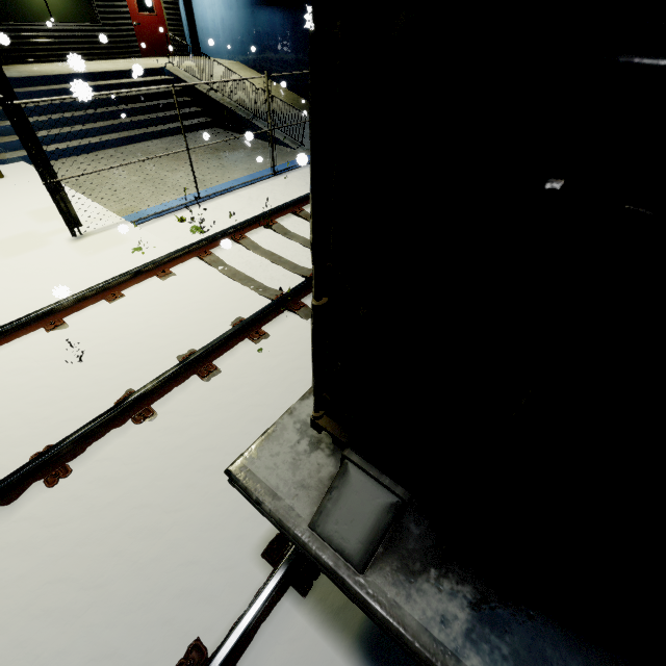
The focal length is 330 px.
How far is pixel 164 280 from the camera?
16.5ft

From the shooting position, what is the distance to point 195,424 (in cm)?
332

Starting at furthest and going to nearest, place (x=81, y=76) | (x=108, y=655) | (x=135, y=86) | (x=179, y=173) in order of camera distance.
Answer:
(x=135, y=86)
(x=81, y=76)
(x=179, y=173)
(x=108, y=655)

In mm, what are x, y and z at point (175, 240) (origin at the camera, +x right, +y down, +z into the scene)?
(-2918, -1705, 6164)

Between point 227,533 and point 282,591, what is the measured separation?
60cm

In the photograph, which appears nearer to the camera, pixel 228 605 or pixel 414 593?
pixel 414 593

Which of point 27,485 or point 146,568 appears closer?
point 146,568

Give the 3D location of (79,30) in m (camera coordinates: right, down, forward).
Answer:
(-9.07, -10.82, 11.92)

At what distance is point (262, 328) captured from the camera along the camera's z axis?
14.3 feet

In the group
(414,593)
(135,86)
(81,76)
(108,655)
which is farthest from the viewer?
(135,86)

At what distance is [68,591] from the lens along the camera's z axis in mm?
2342

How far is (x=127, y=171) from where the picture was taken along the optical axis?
860cm

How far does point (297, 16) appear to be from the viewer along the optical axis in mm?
11688

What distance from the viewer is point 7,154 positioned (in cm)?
846

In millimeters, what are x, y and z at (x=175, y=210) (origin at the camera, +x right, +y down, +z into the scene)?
(-3351, -2599, 7078)

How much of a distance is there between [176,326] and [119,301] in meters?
1.05

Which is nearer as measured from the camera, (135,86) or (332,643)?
(332,643)

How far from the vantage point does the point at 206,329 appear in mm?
4297

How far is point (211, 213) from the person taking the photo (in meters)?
7.07

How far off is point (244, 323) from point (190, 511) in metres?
2.12

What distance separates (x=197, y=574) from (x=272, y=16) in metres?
16.7

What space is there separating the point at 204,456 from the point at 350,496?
2.21 metres

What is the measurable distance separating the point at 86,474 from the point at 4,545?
0.64 m
